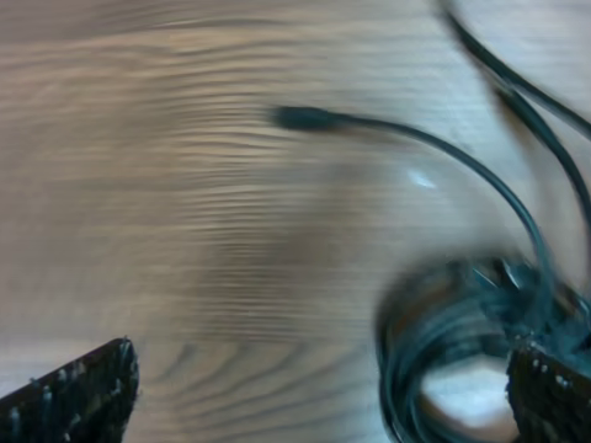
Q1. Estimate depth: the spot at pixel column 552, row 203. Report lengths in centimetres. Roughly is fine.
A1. The depth is 17 cm.

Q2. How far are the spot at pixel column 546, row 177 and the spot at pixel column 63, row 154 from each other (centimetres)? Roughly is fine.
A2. The distance is about 24 cm.

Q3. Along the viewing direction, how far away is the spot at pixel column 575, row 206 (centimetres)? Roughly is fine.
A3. It's 17 cm away.

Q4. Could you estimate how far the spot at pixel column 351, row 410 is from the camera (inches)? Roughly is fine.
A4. 8 in from the camera.

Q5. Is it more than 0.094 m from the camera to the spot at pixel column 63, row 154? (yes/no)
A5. yes

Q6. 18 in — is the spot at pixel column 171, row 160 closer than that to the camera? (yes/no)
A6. yes

